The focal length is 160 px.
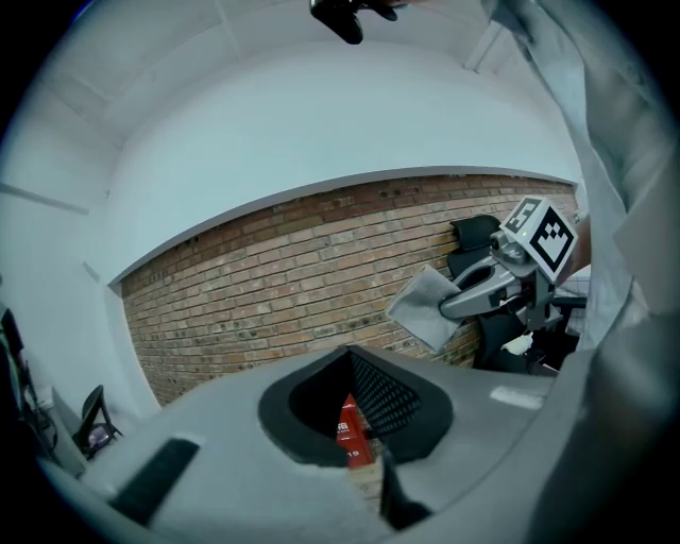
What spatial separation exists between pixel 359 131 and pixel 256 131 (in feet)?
1.716

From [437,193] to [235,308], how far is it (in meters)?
1.245

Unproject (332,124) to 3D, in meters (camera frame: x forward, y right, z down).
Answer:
(0.612, -0.051, -0.697)

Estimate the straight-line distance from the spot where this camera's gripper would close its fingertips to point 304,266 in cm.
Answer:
66.4

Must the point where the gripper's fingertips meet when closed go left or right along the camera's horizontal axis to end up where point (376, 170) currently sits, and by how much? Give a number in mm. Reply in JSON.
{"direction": "right", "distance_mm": 137}

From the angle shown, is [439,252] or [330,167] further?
[439,252]

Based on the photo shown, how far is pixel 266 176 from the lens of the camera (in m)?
0.605

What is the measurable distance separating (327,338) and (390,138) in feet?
3.292

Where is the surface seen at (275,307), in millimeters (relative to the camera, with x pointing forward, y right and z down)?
(734, -325, 183)

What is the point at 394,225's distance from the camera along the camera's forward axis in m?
0.753

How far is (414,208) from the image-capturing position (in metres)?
0.757

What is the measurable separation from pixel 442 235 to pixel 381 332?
0.588m

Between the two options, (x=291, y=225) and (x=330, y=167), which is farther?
(x=291, y=225)

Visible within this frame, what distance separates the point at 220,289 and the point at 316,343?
0.582 m

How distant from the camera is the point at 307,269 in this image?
2.434 ft

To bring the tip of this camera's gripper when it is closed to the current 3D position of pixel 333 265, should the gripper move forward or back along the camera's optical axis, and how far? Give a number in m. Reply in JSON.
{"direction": "forward", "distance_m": 0.634}

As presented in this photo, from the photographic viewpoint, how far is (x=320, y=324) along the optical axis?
73.3cm

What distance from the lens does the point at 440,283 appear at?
0.193 m

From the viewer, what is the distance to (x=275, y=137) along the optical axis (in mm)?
608

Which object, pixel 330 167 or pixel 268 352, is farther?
pixel 268 352

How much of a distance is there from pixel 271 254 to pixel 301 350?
49.3 cm

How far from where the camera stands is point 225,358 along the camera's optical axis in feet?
2.361

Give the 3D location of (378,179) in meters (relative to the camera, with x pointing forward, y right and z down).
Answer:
(0.690, 0.171, -0.431)

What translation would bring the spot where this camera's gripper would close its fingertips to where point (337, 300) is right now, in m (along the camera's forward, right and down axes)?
(0.628, -0.033, 0.088)

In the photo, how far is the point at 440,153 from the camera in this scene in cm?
62.4
